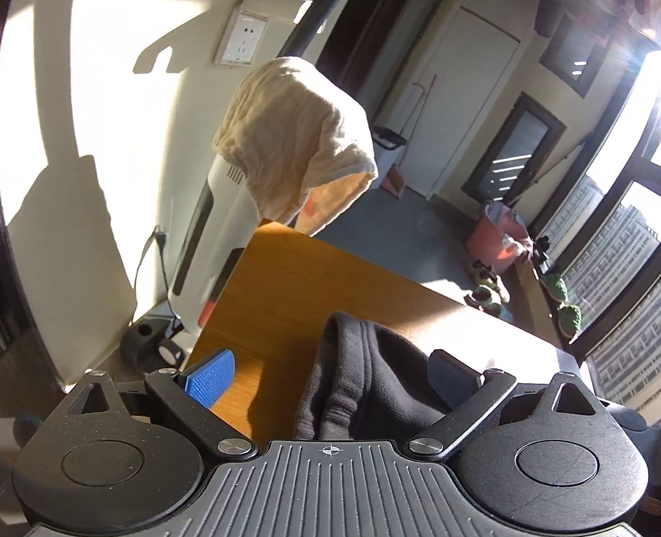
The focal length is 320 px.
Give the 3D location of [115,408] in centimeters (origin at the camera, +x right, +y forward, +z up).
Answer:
(-5.5, 6.4, -3.6)

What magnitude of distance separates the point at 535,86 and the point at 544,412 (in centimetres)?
263.5

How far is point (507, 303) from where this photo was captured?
66.72 inches

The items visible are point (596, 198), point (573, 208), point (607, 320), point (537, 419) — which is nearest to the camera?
point (537, 419)

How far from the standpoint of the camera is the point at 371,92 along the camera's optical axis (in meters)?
2.060

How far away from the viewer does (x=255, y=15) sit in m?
0.404

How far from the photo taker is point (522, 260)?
1.867 m

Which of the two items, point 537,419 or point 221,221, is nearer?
point 537,419

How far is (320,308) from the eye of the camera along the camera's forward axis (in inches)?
11.97

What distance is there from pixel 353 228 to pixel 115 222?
1281 mm

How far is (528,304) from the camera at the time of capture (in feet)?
5.408

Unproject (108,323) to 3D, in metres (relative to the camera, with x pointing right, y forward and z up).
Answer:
(-0.446, 0.536, -0.108)

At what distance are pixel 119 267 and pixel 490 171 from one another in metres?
2.483

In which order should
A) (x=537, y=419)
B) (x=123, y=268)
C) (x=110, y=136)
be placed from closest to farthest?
(x=537, y=419), (x=110, y=136), (x=123, y=268)

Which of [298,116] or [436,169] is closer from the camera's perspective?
[298,116]

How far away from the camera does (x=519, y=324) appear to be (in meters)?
1.535

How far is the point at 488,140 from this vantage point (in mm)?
2115

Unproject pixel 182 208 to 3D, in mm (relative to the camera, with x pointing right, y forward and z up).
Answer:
(-302, 611, 124)

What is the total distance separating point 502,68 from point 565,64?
0.555m

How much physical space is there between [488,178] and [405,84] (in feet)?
3.122

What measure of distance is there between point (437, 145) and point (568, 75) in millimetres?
1268

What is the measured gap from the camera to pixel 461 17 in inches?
65.91

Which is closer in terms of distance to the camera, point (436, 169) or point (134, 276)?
point (134, 276)
